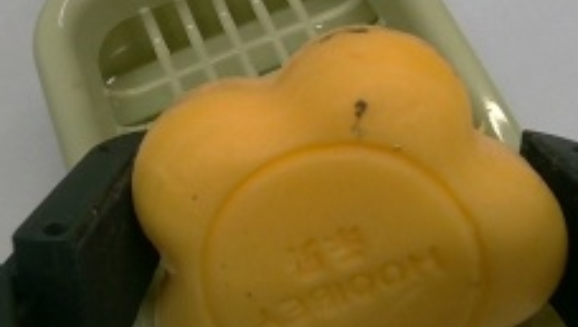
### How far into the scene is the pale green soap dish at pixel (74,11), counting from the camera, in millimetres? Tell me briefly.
Looks like 118 mm.

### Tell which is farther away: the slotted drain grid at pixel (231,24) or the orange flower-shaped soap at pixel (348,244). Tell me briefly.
The slotted drain grid sits farther back.

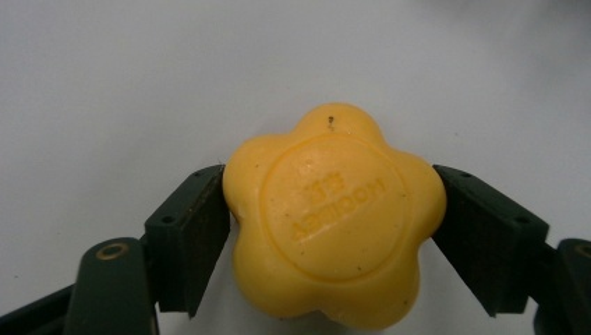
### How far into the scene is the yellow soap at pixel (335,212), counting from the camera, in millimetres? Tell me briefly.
Looks like 67 mm.

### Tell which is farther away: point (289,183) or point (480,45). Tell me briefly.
Point (480,45) sits farther back.

